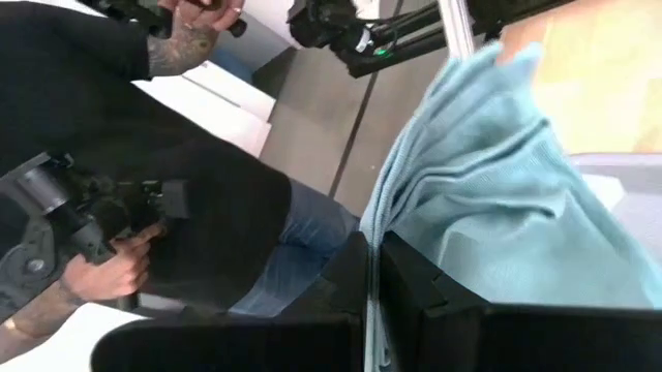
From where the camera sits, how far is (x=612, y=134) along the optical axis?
0.833 ft

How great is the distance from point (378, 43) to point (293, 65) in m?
3.184

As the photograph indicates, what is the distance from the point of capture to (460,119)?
0.108 meters

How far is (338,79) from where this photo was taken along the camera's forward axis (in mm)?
2540

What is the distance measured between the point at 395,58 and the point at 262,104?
3.038 meters

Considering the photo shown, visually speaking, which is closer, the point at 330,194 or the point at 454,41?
the point at 454,41

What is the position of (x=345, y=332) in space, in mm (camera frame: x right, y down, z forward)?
(1, 15, 34)

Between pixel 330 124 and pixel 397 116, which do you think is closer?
pixel 397 116

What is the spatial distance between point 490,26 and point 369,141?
1544 mm

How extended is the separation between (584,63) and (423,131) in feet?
0.925

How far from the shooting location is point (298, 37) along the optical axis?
527 millimetres

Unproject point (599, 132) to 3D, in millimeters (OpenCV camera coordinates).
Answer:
(206, -43, 261)

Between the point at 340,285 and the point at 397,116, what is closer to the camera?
the point at 340,285

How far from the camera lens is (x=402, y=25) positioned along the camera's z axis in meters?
0.504

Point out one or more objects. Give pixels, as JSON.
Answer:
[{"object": "person", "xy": [154, 165]}, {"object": "pale blue cloth", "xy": [485, 187]}]

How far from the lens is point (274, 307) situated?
62.5cm

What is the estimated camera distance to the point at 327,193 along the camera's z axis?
6.816 feet

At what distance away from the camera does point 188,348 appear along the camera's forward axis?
0.035 meters
